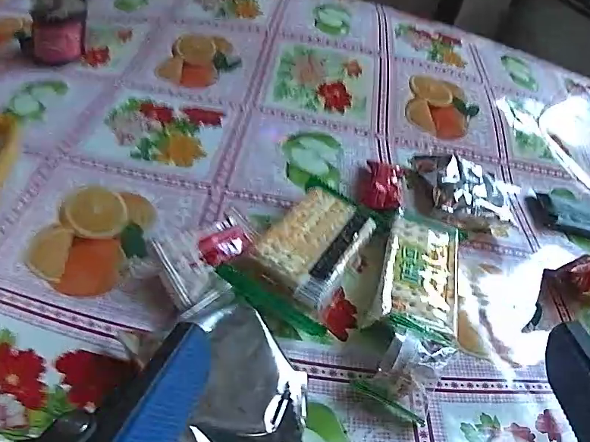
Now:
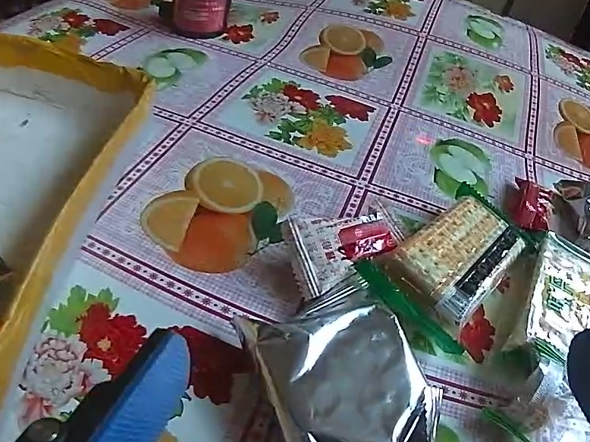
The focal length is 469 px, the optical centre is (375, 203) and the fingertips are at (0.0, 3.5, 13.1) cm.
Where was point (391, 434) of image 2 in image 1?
[264, 418]
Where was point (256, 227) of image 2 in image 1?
[126, 248]
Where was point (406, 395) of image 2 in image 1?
[274, 381]
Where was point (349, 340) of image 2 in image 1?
[219, 339]
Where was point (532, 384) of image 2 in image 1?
[392, 353]
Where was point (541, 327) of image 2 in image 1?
[395, 300]
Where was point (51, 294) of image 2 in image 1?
out of view
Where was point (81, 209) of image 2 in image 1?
out of view
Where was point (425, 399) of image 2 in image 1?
[290, 382]
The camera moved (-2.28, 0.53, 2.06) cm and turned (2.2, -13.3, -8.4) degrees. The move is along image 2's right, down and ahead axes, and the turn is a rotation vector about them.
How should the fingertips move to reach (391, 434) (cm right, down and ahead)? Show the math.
Match in image 1: (264, 418)
Lens distortion: too large to triangulate
Depth by eye: about 15.2 cm
Right of the camera: about 0.6 cm
Down from the camera: about 8.2 cm
Offset = (right, down, depth) - fingertips = (0.6, 8.2, 15.2) - (0.0, 3.5, 13.1) = (0.6, 4.7, 2.1) cm
Between the fingers? no
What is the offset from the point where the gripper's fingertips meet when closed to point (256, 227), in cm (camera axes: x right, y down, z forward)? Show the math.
Match in image 1: (126, 248)
Lens distortion: too large to triangulate
Depth by eye: about 23.9 cm
Right of the camera: about -6.2 cm
Down from the camera: about 1.3 cm
Offset = (right, down, depth) - fingertips = (-6.2, 1.3, 23.9) - (0.0, 3.5, 13.1) = (-6.2, -2.2, 10.8) cm
Between the fingers? no
